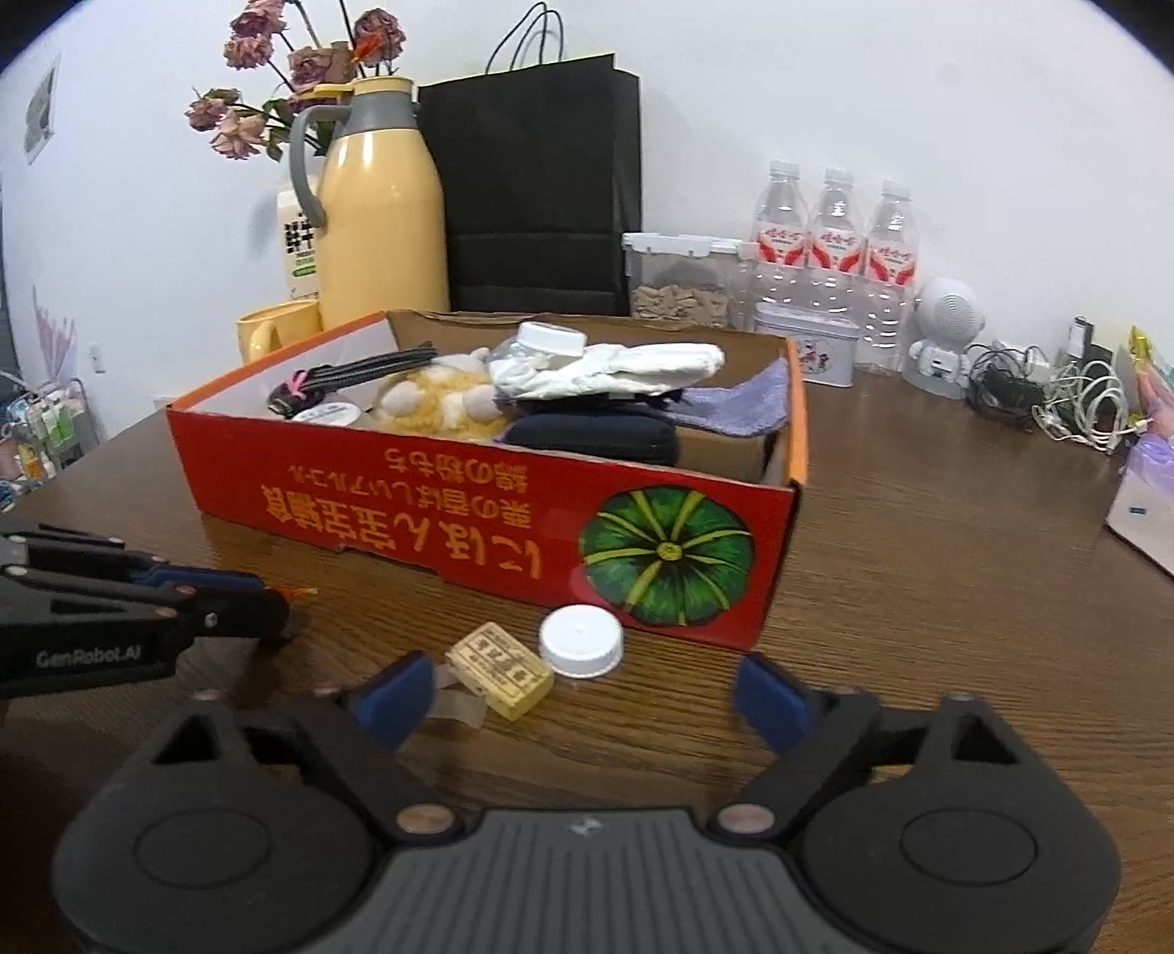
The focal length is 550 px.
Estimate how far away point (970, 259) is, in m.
0.46
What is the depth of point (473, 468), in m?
0.19
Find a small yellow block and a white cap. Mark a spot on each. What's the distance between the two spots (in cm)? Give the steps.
Small yellow block: pixel (503, 670), depth ≈ 17.3 cm
White cap: pixel (582, 641), depth ≈ 18.8 cm
Difference in the image plane ≈ 2.6 cm
Depth difference = 18.8 - 17.3 = 1.5 cm
Straight-line distance = √(difference in the image plane² + depth difference²) = √(2.6² + 1.5²) = 3.0 cm
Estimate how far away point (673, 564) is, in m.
0.18
